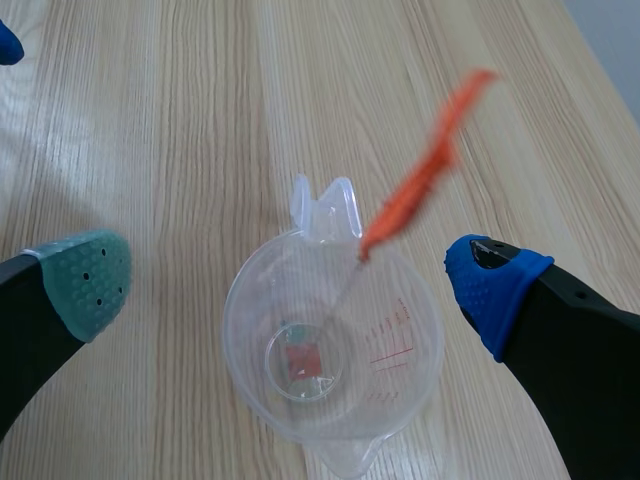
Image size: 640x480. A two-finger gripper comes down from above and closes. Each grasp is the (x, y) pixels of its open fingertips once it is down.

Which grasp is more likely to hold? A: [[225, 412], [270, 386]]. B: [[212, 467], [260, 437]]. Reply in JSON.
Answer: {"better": "A", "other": "finger_hits_object"}

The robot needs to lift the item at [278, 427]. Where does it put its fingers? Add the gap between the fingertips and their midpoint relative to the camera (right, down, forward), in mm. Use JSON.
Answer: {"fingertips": [[219, 419], [271, 378]], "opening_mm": 27, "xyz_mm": [-35, 70, 171]}

